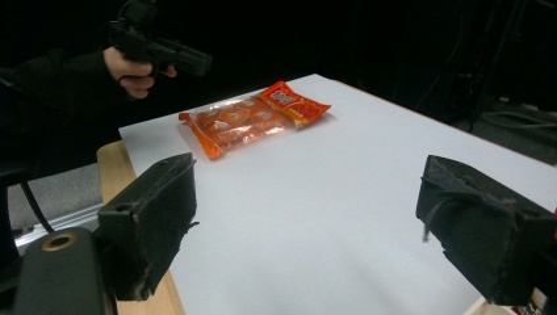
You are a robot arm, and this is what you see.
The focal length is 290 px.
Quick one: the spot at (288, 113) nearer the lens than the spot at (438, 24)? yes
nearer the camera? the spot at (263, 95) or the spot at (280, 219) the spot at (280, 219)
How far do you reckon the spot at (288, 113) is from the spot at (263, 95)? 4.6 inches
